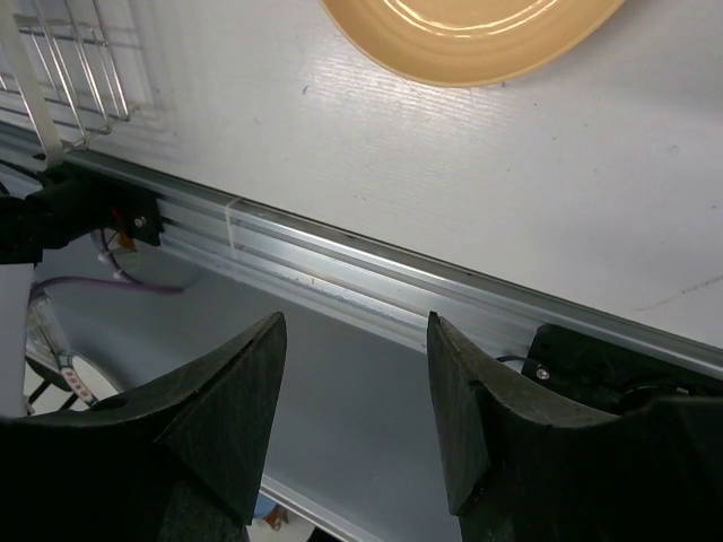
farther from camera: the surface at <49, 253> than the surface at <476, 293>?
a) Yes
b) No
a) Yes
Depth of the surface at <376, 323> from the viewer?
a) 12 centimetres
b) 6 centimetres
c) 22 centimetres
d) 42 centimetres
d) 42 centimetres
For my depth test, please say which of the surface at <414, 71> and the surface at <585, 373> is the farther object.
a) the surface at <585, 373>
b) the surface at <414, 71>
a) the surface at <585, 373>
